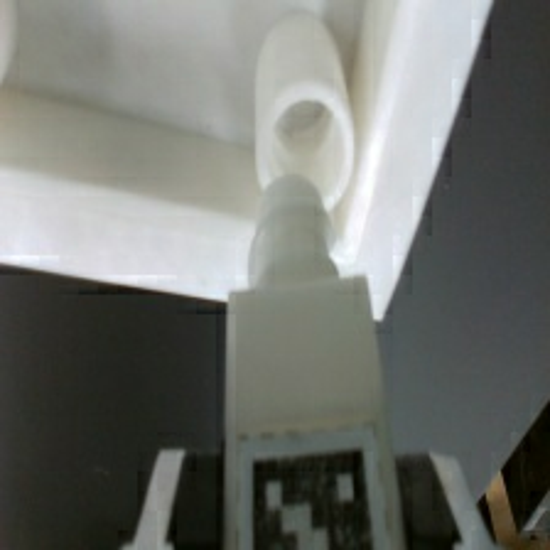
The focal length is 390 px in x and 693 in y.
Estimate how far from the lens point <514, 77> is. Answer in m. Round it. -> 0.16 m
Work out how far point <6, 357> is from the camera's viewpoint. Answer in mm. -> 212 mm
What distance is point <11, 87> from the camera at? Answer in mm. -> 143 mm
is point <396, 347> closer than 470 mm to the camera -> yes
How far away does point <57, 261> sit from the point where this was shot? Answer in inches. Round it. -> 6 in
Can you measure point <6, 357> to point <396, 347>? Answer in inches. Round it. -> 9 in
